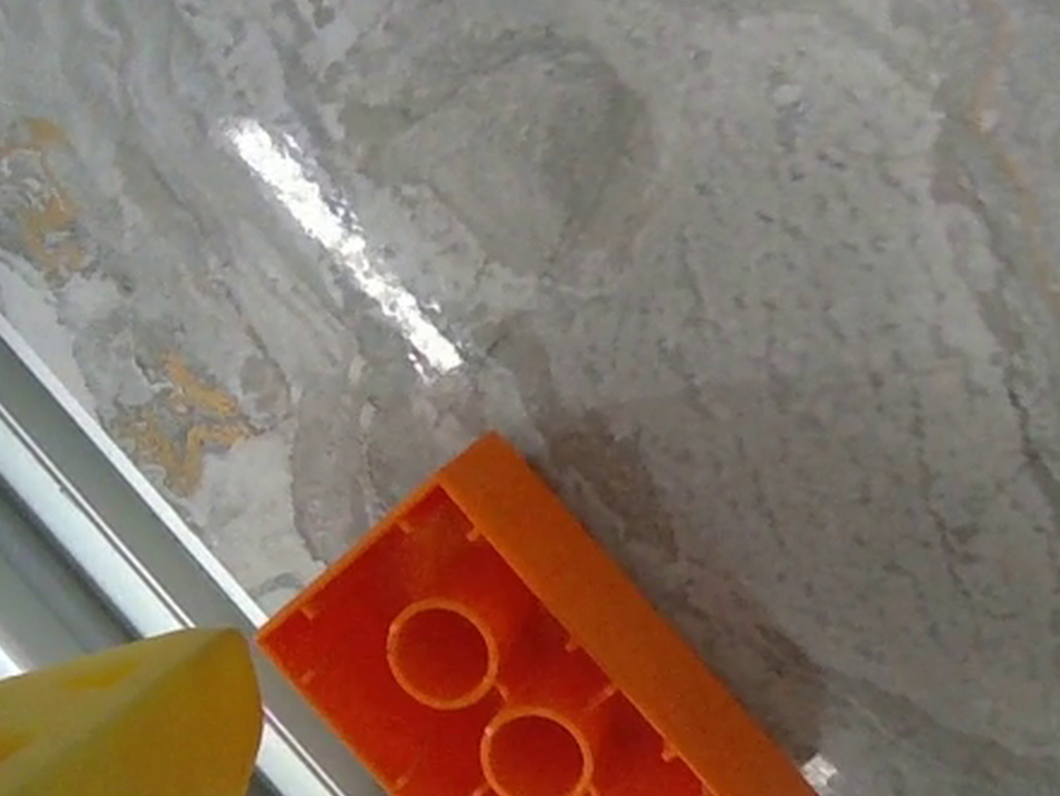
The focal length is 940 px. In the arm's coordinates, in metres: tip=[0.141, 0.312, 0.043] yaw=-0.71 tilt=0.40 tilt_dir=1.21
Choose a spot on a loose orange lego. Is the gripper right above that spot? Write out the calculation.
Loose orange lego: at (544, 725)
Where the gripper would land: (704, 567)
Offset right in the image: about -0.018 m
Offset up in the image: about -0.016 m
Image right, in the arm's axes = (cos(yaw), sin(yaw)) = (cos(-0.71), sin(-0.71)) = (0.758, -0.652)
Image up, in the arm's axes = (-sin(yaw), cos(yaw)) = (0.652, 0.758)
Move = offset right * image right + offset up * image up = -0.018 * (0.758, -0.652) + (-0.016) * (0.652, 0.758) = (-0.024, 0.000) m
New position = tip + move = (0.141, 0.312) + (-0.024, 0.000) = (0.117, 0.312) m
Distance to move = sqrt((-0.024)^2 + 0.000^2) = 0.024 m
Lined up (within 0.02 m)? 0.024 >= 0.02, so no
